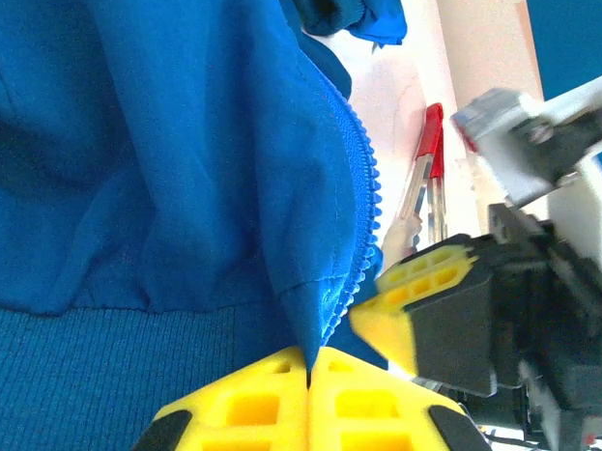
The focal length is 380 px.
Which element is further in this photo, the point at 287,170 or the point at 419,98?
the point at 419,98

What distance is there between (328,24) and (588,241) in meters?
0.238

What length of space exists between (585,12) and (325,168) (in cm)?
71.9

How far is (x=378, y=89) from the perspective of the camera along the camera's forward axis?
0.401 m

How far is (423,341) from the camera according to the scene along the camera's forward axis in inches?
6.36

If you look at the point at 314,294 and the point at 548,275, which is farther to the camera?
the point at 548,275

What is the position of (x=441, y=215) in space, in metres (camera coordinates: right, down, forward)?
(0.165, -0.011, 0.444)

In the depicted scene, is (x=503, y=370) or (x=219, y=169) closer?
(x=219, y=169)

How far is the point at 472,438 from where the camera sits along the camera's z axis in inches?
2.21

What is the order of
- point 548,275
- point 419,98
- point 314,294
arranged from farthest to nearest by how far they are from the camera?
point 419,98
point 548,275
point 314,294

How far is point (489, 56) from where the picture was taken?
663 mm

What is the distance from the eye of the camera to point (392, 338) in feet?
0.550

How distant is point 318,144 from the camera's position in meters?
0.109

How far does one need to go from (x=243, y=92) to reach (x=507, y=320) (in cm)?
13.7

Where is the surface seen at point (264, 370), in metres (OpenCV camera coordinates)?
(-0.008, 0.030, 0.079)

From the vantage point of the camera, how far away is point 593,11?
57.8 cm

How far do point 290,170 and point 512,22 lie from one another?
2.374 ft

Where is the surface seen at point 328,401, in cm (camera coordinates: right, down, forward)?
(0.5, 3.1, 6.7)

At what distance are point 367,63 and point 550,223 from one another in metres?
0.280

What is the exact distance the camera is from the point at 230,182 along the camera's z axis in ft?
0.382

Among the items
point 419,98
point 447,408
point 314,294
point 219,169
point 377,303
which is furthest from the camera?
point 419,98

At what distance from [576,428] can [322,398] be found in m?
0.125

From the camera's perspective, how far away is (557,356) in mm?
137
